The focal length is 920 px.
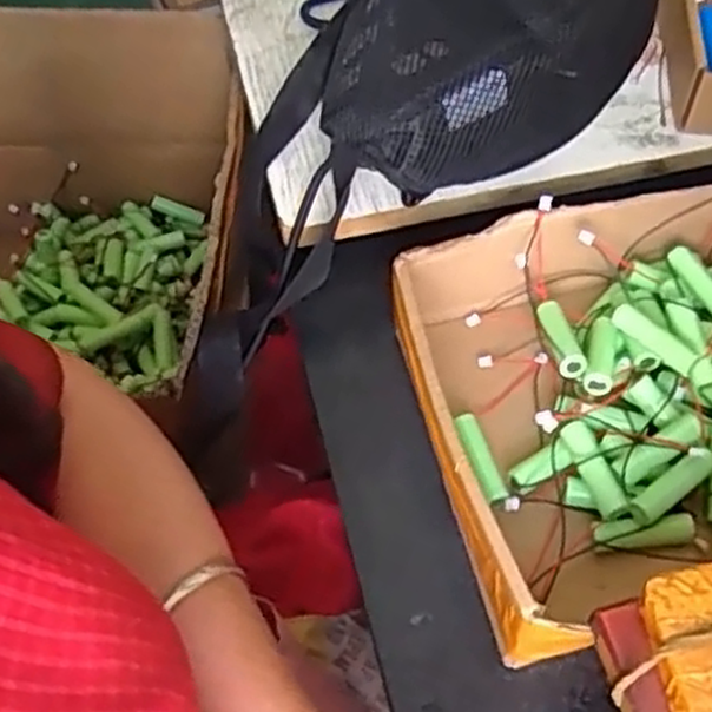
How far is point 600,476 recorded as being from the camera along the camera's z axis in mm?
438

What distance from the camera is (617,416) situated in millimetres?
469

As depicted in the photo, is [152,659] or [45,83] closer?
[152,659]

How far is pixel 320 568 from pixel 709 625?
28.3 centimetres

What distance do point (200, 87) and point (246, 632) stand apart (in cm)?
51.5

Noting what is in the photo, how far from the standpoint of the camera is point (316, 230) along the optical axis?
1.716 feet

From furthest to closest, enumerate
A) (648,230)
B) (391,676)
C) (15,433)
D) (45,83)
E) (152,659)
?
(45,83) → (648,230) → (391,676) → (15,433) → (152,659)

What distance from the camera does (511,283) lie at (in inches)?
20.10

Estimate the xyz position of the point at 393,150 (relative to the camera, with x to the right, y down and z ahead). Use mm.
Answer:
(20, -109, 479)

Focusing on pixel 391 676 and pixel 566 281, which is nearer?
pixel 391 676

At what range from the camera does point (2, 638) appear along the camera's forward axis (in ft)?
0.824

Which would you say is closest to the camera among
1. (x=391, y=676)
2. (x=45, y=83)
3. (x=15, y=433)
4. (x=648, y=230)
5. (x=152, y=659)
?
(x=152, y=659)

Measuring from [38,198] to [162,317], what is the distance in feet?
0.631

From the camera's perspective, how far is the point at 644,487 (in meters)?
0.449

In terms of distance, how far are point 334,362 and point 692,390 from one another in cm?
19.3

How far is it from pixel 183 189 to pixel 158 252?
7.7 centimetres

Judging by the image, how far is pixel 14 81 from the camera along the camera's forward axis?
76.9cm

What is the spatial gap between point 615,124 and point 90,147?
48.2 centimetres

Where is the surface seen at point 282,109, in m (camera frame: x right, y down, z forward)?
(-0.044, -0.148, 0.547)

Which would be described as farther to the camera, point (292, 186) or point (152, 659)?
point (292, 186)

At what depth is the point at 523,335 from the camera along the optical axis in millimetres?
507

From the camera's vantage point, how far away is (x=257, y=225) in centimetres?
58.2

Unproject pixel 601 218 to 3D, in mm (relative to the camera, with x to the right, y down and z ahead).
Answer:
(134, -75, 487)
